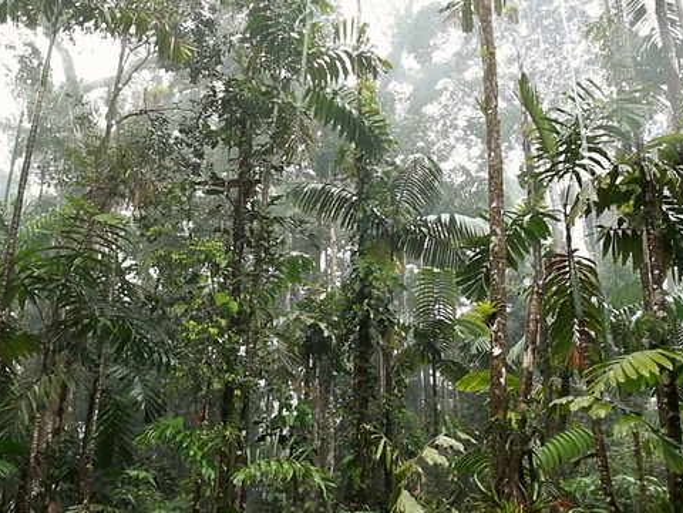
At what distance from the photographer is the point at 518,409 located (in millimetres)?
3540

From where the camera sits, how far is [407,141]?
1544 centimetres

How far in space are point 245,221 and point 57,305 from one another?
1.54 metres

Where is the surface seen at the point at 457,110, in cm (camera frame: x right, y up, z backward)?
(337, 424, -1791)

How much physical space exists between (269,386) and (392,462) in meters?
1.16

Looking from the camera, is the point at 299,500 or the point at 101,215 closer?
the point at 101,215

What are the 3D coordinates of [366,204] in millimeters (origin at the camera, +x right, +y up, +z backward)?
(257, 536, -6361)

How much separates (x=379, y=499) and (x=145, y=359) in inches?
110

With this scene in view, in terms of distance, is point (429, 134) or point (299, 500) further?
point (429, 134)

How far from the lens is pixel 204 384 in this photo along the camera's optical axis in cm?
473

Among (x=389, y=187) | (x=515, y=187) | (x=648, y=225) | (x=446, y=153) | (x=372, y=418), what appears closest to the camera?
(x=648, y=225)

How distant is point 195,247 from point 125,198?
1259 millimetres

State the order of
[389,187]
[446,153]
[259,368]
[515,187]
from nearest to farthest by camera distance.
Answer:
[259,368], [389,187], [446,153], [515,187]

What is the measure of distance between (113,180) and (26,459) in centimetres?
228

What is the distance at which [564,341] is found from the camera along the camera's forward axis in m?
3.86

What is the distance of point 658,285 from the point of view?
358 cm

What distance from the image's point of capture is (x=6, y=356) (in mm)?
4242

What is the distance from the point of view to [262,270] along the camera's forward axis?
4906 mm

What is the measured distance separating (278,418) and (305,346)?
2.18 m

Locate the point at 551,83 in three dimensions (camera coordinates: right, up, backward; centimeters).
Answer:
(637, 524, -1873)

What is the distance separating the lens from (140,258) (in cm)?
1141

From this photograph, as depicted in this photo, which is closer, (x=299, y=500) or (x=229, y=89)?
(x=229, y=89)

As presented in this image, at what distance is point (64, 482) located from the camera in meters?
5.84
